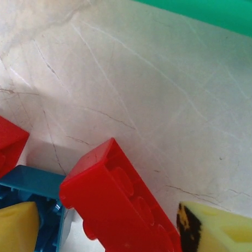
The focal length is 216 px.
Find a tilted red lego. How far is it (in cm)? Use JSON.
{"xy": [120, 207], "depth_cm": 7.1}
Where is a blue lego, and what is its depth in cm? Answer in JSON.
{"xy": [46, 184], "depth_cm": 9.8}
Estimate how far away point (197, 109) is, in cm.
9.2
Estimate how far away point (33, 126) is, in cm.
10.7
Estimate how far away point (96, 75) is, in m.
0.096
